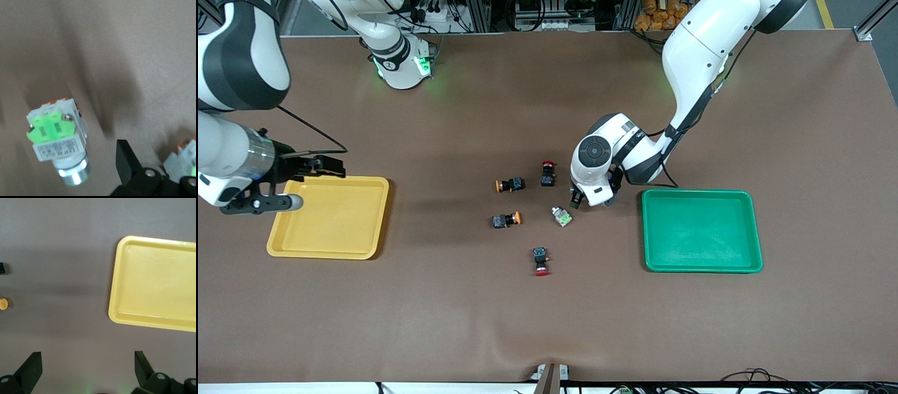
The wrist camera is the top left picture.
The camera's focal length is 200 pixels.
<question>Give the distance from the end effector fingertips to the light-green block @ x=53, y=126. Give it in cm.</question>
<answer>Approx. 4.1 cm</answer>
